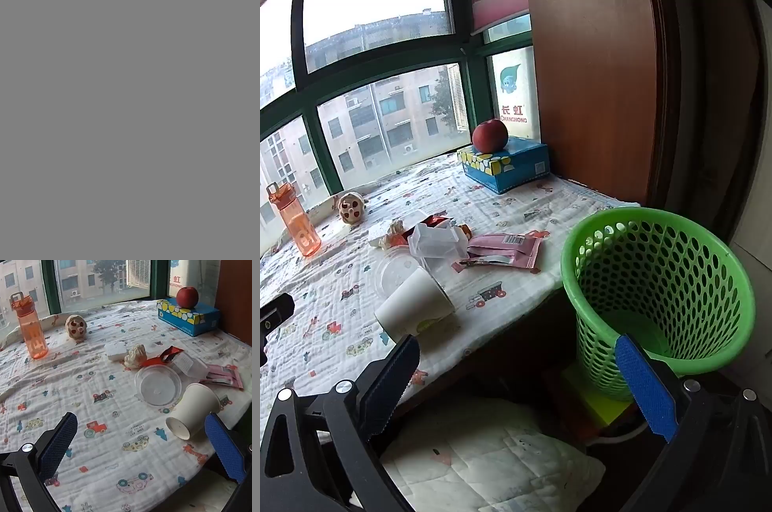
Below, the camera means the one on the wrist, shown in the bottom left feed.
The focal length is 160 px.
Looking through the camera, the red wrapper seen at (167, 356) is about 36.0 centimeters away.
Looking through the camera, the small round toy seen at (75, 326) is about 51.0 centimeters away.
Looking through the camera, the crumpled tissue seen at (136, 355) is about 38.2 centimeters away.
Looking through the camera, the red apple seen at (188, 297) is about 51.1 centimeters away.
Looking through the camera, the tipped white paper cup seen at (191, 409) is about 23.9 centimeters away.
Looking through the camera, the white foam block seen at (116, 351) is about 43.5 centimeters away.
